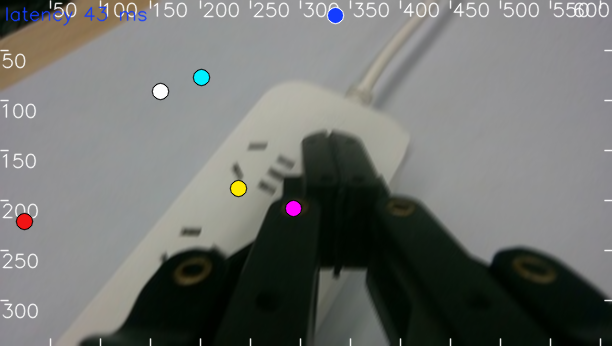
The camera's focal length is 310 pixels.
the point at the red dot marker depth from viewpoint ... 0.158m.
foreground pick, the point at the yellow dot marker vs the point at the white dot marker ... The point at the yellow dot marker.
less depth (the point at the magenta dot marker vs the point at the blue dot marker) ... The point at the magenta dot marker.
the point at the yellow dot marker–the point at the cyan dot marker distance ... 0.106m.
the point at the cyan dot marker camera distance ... 0.193m.
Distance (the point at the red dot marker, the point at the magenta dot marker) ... 0.161m.
